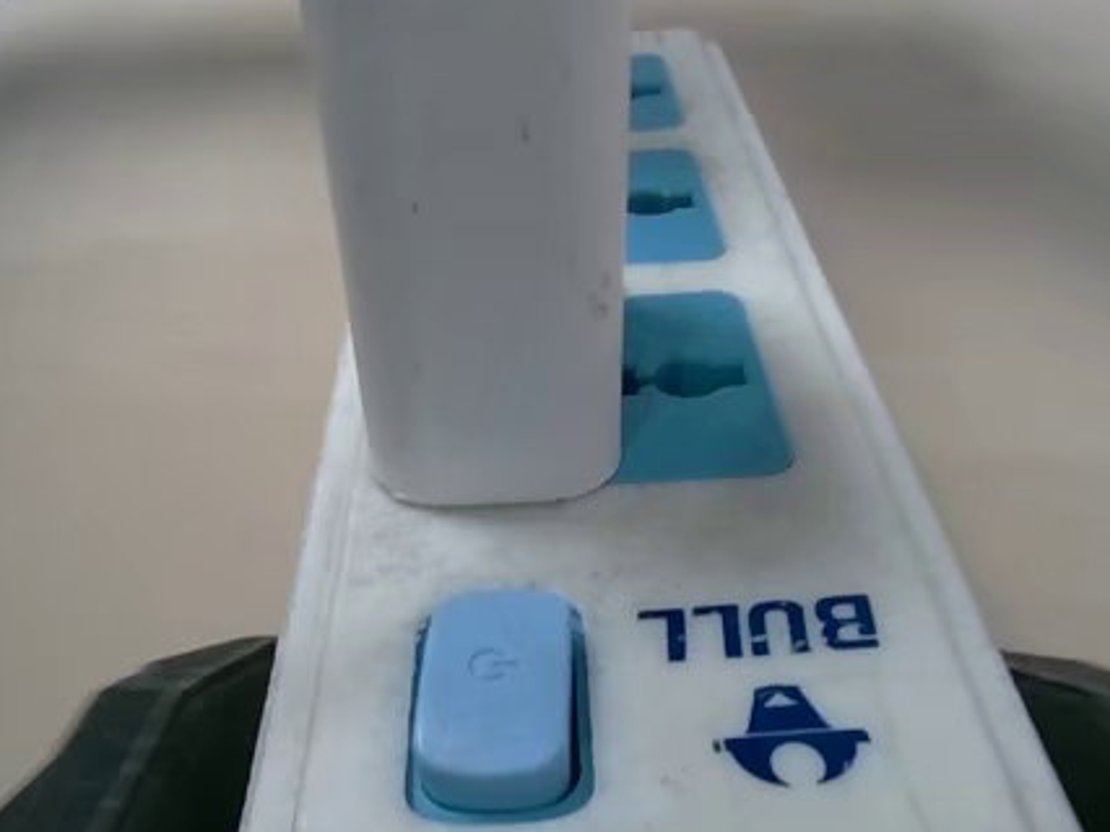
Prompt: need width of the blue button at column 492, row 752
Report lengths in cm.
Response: 1.1

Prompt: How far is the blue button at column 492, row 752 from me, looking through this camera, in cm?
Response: 6.7

